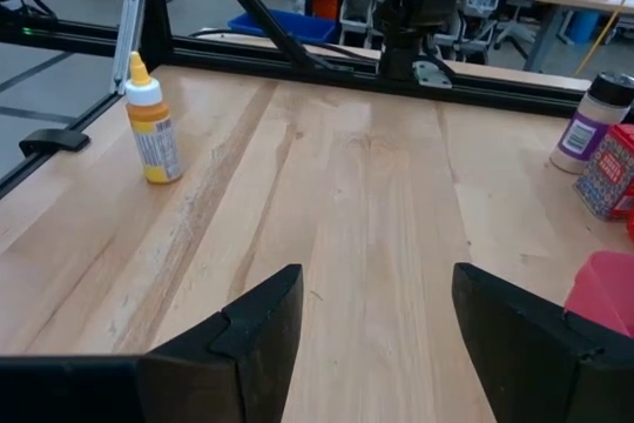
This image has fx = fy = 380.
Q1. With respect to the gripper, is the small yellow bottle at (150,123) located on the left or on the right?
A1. Left.

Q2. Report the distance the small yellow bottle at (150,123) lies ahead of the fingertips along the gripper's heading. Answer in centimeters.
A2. 24 cm.

